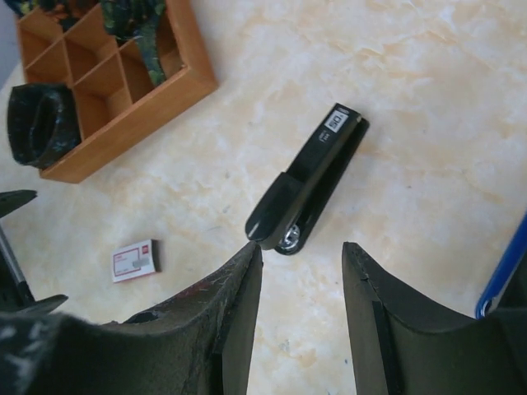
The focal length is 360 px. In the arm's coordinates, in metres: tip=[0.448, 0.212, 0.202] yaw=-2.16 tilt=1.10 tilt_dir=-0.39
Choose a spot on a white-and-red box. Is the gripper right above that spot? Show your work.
White-and-red box: at (134, 258)
Spot straight below the gripper: (382, 259)
Offset right in the picture ~ -0.291 m
Offset up in the picture ~ 0.002 m
Picture right, in the arm's axes = (cos(yaw), sin(yaw)) = (cos(-2.16), sin(-2.16)) = (-0.556, -0.831)
Picture up, in the arm's axes = (-sin(yaw), cos(yaw)) = (0.831, -0.556)
Move = offset right * picture right + offset up * picture up = -0.291 * (-0.556, -0.831) + 0.002 * (0.831, -0.556) = (0.163, 0.241) m
Goal = tip + move = (0.448, 0.212) + (0.163, 0.241) = (0.611, 0.453) m
Distance to move = sqrt(0.163**2 + 0.241**2) = 0.291 m
Lined up (within 0.02 m)? 0.291 >= 0.02, so no
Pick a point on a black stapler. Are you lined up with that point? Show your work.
Black stapler: at (282, 220)
Spot straight below the gripper: (382, 259)
Offset right in the picture ~ -0.070 m
Offset up in the picture ~ 0.030 m
Picture right, in the arm's axes = (cos(yaw), sin(yaw)) = (cos(-2.16), sin(-2.16)) = (-0.556, -0.831)
Picture up, in the arm's axes = (-sin(yaw), cos(yaw)) = (0.831, -0.556)
Move = offset right * picture right + offset up * picture up = -0.070 * (-0.556, -0.831) + 0.030 * (0.831, -0.556) = (0.064, 0.041) m
Goal = tip + move = (0.448, 0.212) + (0.064, 0.041) = (0.512, 0.253) m
Distance to move = sqrt(0.064**2 + 0.041**2) = 0.076 m
Lined up (within 0.02 m)? 0.076 >= 0.02, so no
